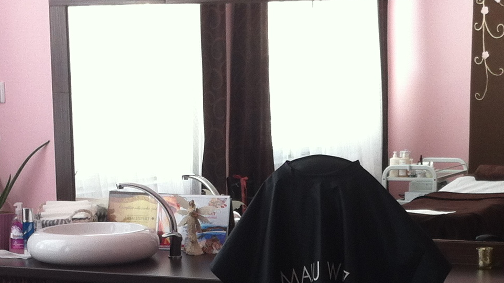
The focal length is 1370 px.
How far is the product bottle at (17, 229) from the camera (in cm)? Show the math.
Edge pixels: (17, 202), (17, 255)
Physical span ≈ 19.2 cm
Apparent span = 255 - 202 = 53 px
Distance from the camera = focal length × physical span / apparent span = 1370 × 19.2 / 53 = 496.3 cm
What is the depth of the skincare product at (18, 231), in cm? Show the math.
Edge pixels: (17, 202), (17, 255)
Physical span ≈ 19.2 cm
Apparent span = 255 - 202 = 53 px
Distance from the camera = focal length × physical span / apparent span = 1370 × 19.2 / 53 = 496.3 cm
